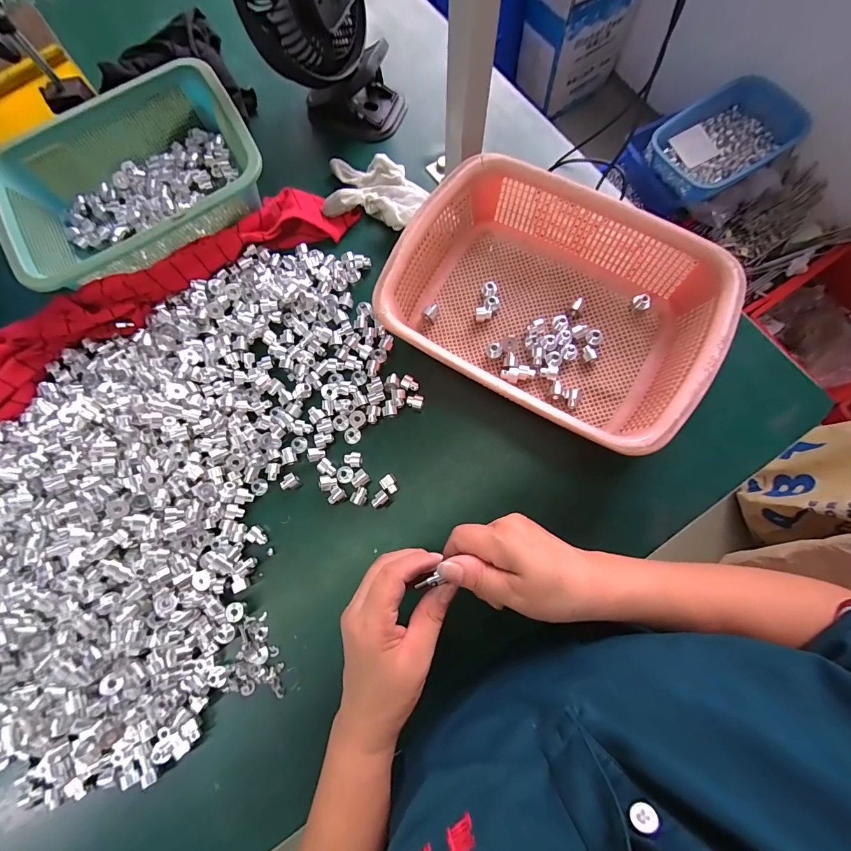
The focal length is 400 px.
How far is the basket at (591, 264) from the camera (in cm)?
38.9
